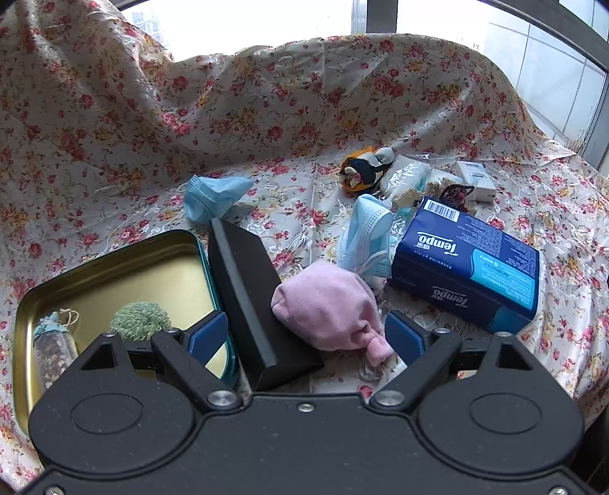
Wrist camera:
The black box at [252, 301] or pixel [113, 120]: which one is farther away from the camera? pixel [113, 120]
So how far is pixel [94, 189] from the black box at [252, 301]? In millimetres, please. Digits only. 360
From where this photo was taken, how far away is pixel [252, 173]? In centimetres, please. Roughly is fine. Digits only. 43
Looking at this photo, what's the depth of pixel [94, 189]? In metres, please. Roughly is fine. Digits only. 0.36
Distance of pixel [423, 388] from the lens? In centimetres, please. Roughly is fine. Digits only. 6
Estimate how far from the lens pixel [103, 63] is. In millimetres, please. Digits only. 291
